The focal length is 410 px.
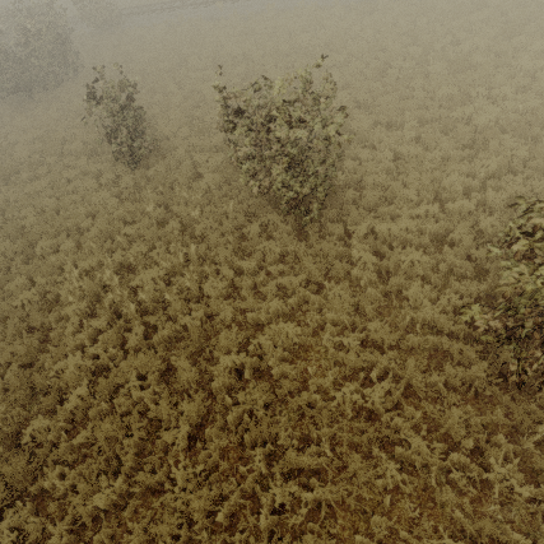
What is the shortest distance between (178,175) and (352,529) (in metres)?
9.77

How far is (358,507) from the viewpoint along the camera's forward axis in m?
6.68

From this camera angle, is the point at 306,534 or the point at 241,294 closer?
the point at 306,534

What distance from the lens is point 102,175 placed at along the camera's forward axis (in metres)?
14.6

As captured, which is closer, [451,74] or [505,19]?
[451,74]

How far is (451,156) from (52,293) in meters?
11.3

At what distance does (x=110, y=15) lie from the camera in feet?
85.6

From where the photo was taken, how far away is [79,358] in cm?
874

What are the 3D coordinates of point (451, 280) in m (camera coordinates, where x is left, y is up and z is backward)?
(-3.55, -0.12, -8.70)

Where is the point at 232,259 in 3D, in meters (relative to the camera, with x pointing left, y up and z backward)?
(1.01, 0.35, -9.92)

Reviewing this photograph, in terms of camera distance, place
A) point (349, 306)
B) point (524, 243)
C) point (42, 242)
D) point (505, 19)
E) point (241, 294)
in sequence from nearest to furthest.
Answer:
point (524, 243) < point (349, 306) < point (241, 294) < point (42, 242) < point (505, 19)

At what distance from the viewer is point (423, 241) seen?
31.2 ft

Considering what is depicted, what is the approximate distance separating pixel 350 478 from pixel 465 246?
5.19 meters

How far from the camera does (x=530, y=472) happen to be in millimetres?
6669

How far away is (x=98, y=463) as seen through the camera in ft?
24.5

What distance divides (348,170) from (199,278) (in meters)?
5.47

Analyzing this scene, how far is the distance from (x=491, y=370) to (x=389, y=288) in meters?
2.34

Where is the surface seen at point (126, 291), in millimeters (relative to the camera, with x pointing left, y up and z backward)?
(3543, -436, -9618)

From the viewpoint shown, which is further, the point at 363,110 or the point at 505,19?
the point at 505,19

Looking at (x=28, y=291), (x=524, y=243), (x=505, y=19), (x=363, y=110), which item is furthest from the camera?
(x=505, y=19)

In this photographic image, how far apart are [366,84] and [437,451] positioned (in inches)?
474

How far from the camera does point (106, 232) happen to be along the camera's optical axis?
461 inches

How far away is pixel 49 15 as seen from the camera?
72.6ft
